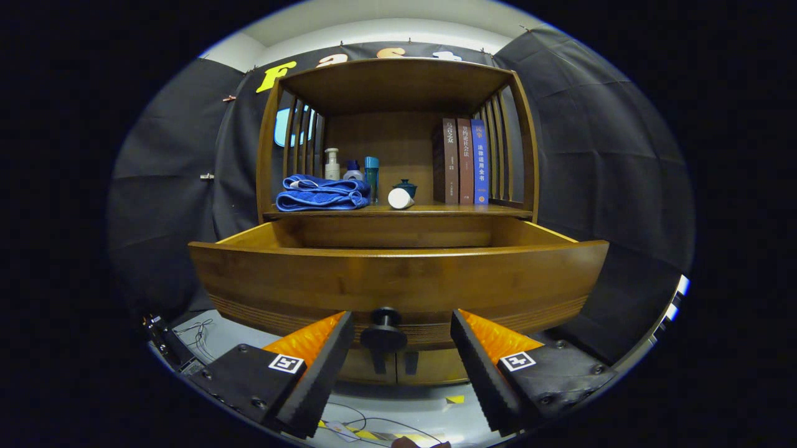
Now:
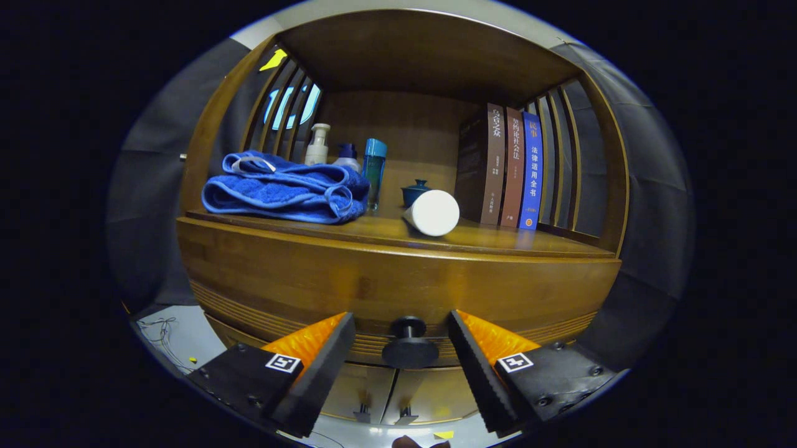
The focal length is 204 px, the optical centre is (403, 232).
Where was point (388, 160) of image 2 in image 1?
[382, 168]
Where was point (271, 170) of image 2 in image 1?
[316, 186]
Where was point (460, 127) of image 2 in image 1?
[431, 134]
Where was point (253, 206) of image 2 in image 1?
[311, 205]
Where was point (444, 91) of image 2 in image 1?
[416, 107]
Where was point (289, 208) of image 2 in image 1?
[331, 204]
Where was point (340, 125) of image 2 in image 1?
[342, 143]
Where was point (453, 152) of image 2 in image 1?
[429, 154]
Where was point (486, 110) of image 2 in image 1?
[442, 124]
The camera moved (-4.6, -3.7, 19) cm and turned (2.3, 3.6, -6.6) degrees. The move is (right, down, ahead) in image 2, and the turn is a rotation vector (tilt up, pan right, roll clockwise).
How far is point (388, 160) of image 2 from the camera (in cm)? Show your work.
Same point in image 1: (382, 168)
Lens distortion: too large to triangulate
Depth by eye ≈ 45.6 cm
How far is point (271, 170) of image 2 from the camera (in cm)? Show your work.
Same point in image 1: (316, 186)
Lens distortion: too large to triangulate
Depth by eye ≈ 16.8 cm
